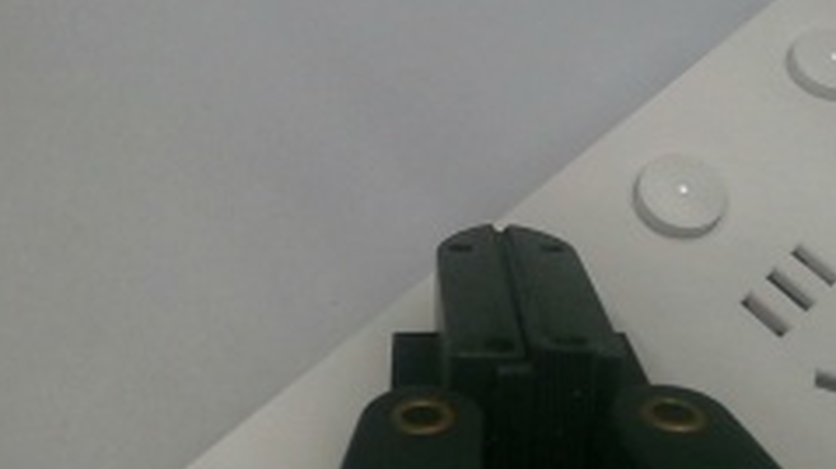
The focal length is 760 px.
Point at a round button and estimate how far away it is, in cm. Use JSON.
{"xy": [680, 201], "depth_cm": 12.0}
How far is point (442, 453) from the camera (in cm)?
6.5
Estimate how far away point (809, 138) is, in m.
0.129
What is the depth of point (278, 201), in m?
0.156
